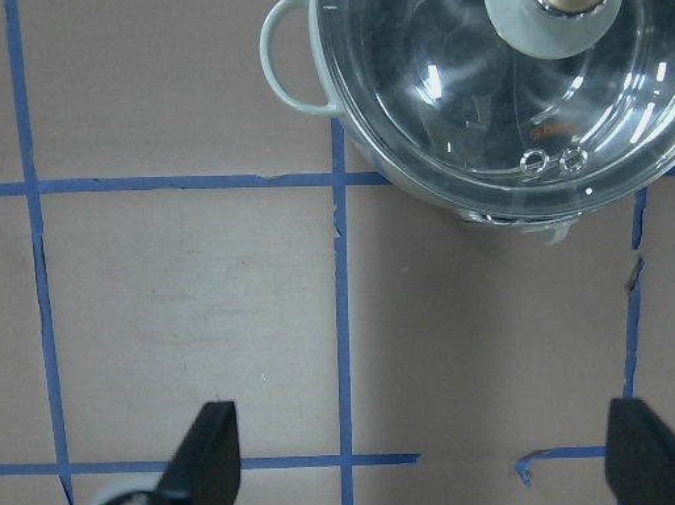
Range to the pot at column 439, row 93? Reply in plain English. Roughly 41.2cm from the viewpoint.
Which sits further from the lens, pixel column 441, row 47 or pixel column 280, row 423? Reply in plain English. Pixel column 280, row 423 is more distant.
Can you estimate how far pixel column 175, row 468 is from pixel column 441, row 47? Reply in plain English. It comes to 35.5cm.
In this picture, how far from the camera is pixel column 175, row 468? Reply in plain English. It's 11.4cm away.
